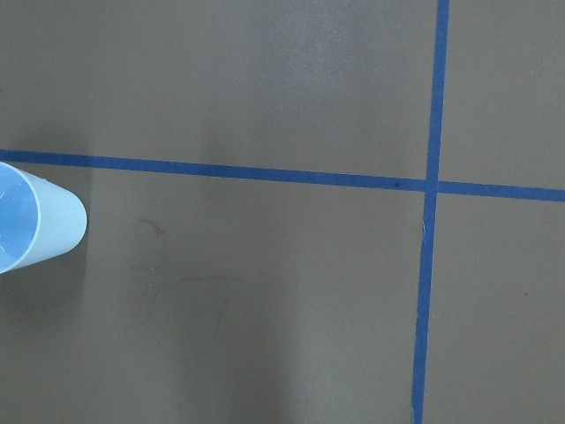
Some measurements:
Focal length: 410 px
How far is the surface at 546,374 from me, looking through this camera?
339 mm

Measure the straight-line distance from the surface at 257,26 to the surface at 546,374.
385 mm

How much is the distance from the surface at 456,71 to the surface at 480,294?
192 mm

